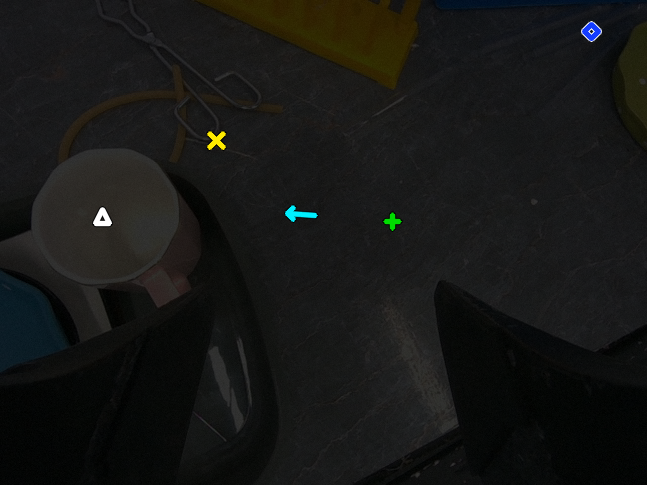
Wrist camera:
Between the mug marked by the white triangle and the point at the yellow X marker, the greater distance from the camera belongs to the point at the yellow X marker.
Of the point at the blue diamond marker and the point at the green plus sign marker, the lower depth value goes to the point at the green plus sign marker.
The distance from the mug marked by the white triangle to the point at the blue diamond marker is 0.535 m.
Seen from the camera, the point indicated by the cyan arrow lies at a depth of 0.361 m.
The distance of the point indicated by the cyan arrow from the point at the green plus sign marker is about 0.098 m.
